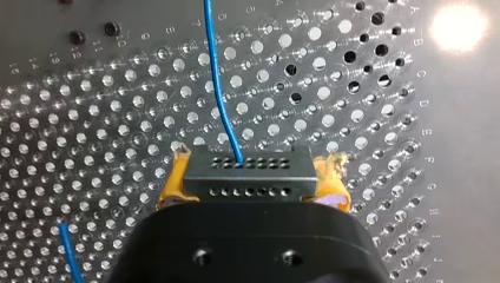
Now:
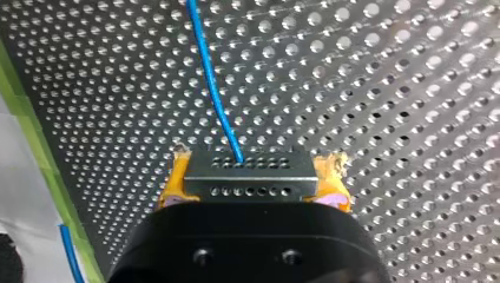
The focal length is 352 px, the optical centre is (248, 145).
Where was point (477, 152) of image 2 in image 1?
out of view
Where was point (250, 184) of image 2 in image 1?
moved
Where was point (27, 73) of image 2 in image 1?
out of view
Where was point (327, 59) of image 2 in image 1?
[39, 261]
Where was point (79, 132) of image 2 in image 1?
out of view
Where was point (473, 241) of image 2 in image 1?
out of view
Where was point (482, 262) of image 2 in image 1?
out of view
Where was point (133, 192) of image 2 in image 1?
out of view
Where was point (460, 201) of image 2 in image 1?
out of view
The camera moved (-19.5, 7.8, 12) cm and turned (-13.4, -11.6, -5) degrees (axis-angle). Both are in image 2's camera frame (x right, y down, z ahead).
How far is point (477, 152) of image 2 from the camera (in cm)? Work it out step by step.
Same point in image 1: out of view, so can't triangulate
Depth ≈ 26.2 cm
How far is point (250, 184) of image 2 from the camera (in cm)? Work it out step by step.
Same point in image 1: it moved, so can't triangulate
Depth ≈ 11.4 cm
